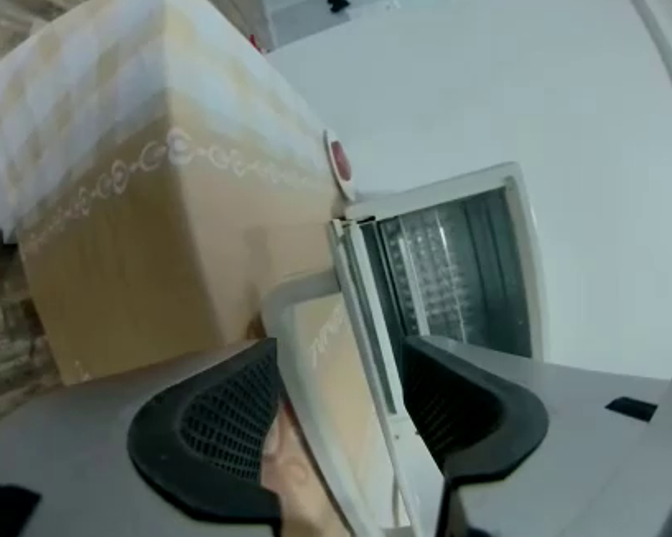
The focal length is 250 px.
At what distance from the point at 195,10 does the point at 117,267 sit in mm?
178

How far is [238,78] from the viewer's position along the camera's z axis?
154mm

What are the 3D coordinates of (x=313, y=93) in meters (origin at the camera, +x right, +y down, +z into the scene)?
(-0.068, -0.509, 0.616)

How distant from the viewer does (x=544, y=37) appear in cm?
41.5

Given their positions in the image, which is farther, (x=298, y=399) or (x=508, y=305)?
(x=508, y=305)

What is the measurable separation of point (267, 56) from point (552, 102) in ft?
2.968

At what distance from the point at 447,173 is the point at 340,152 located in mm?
330

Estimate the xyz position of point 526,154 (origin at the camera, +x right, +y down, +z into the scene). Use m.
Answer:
(0.523, -0.291, 0.533)

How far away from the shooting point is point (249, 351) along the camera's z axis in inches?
3.59

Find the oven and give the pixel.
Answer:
(457, 267)

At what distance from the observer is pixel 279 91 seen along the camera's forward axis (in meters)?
0.237

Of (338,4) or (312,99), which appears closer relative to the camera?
(312,99)

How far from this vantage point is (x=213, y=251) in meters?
0.118

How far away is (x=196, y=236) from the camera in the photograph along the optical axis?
0.108 metres

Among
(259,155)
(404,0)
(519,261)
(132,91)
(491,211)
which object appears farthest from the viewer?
(404,0)

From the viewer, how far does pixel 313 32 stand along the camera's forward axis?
1991mm

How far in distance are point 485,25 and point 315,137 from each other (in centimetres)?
70.0

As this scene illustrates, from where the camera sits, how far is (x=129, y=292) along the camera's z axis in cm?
11.5
